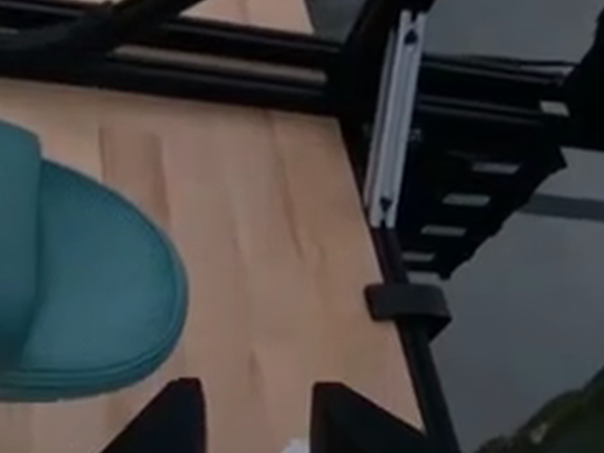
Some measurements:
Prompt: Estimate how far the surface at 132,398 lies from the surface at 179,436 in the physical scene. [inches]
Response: My estimate is 15 inches.

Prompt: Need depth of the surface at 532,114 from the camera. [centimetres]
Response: Roughly 72 centimetres.

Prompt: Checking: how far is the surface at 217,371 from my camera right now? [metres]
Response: Estimated at 0.49 metres.

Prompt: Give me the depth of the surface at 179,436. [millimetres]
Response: About 83 millimetres from the camera.

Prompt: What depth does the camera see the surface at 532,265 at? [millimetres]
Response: The depth is 1983 millimetres.

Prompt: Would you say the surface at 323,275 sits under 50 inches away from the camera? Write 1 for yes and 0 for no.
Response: 1

